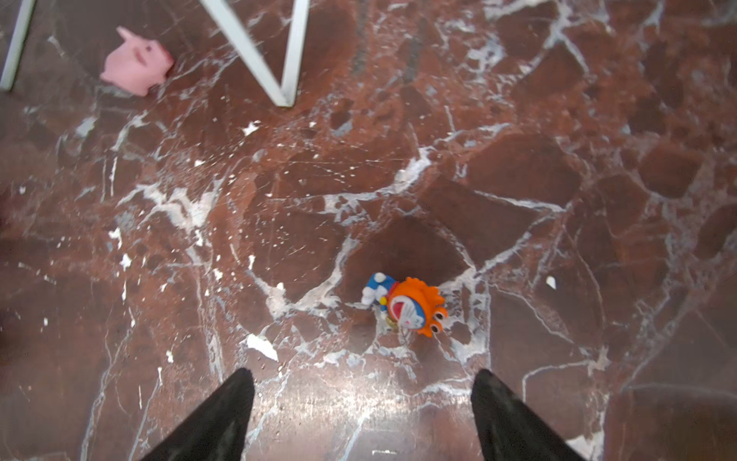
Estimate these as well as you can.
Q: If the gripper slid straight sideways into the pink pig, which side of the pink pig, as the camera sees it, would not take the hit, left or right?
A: Left
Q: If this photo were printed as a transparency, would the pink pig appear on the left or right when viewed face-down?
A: Right
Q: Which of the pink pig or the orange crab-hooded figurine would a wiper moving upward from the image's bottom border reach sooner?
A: The orange crab-hooded figurine
